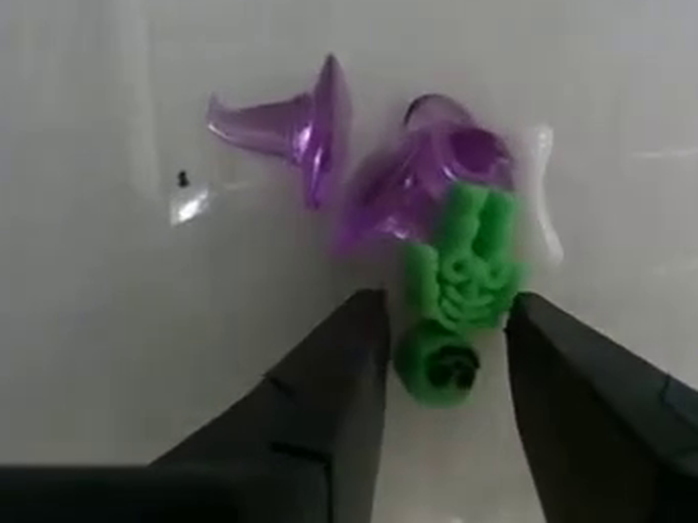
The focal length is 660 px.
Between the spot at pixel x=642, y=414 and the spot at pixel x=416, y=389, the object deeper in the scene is the spot at pixel x=416, y=389.
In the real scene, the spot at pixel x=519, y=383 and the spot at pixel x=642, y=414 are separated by 3.2 centimetres, point to point.
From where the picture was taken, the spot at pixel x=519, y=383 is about 9.8 centimetres away.
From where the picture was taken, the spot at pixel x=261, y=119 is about 10.7 centimetres away.
